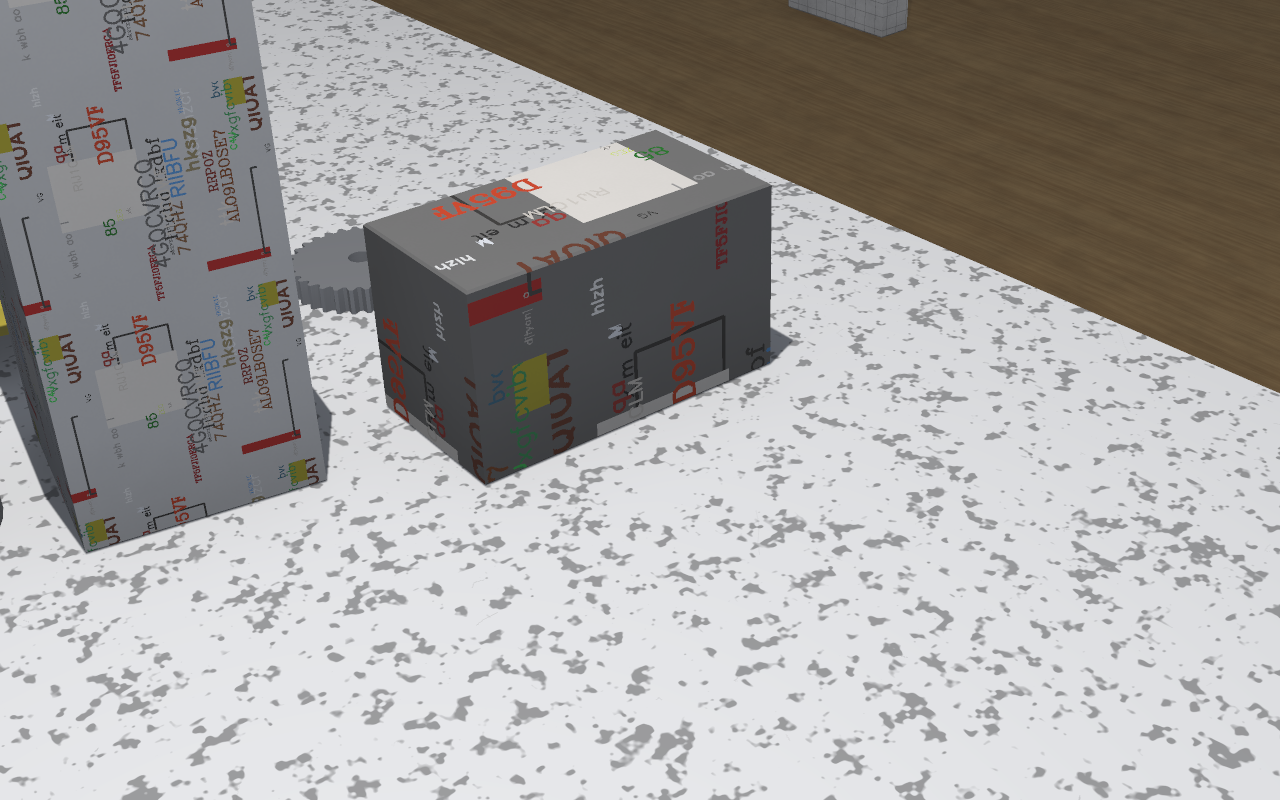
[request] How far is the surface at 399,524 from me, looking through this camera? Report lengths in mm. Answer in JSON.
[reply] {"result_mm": 504}
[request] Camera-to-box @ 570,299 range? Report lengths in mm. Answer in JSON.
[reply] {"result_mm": 509}
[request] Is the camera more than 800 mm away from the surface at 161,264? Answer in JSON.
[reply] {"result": false}
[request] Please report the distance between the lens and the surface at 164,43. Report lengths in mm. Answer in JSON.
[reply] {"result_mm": 439}
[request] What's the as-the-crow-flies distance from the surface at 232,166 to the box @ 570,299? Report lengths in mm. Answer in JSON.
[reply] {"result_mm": 108}
